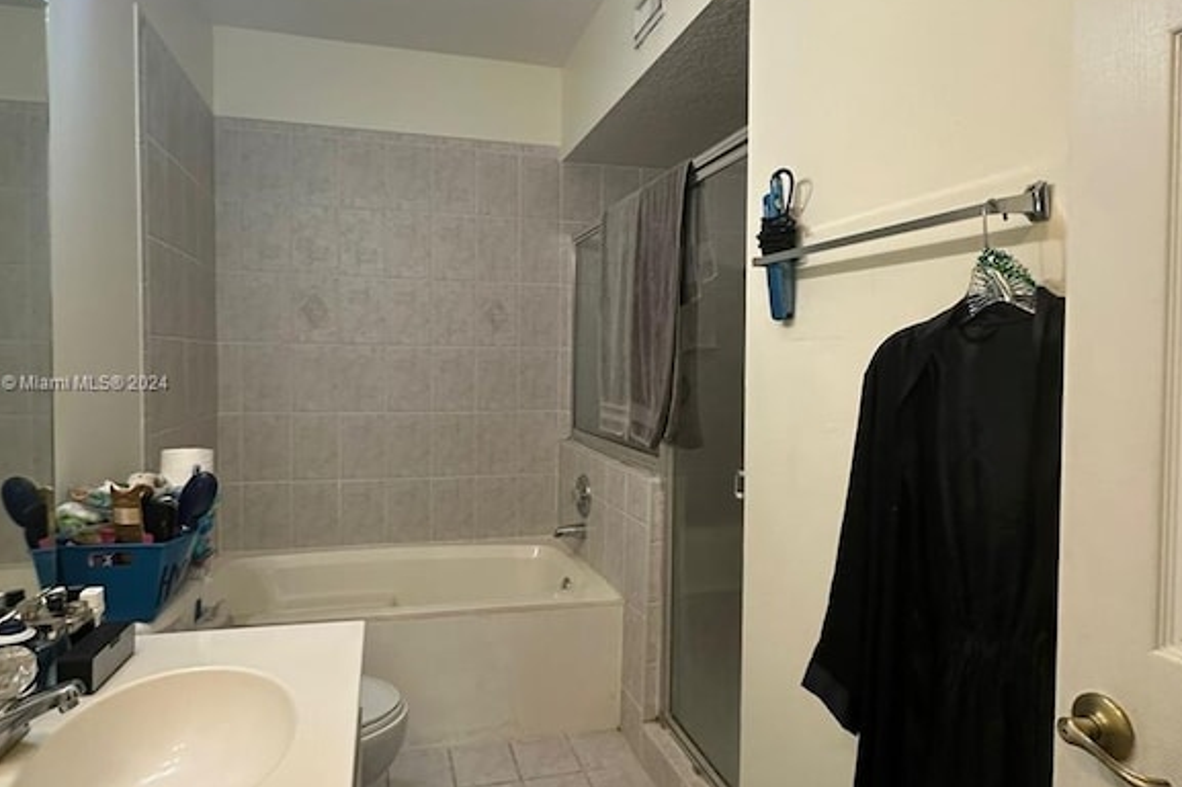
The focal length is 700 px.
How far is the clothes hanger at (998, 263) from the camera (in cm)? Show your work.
Edge pixels: (988, 204), (969, 308)
Real span ≈ 13.8 cm
Span in the image = sqrt((988 - 969)^2 + (308 - 204)^2) = 106 px
Depth = focal length * real span / span in the image = 700 * 13.8 / 106 = 91.1 cm
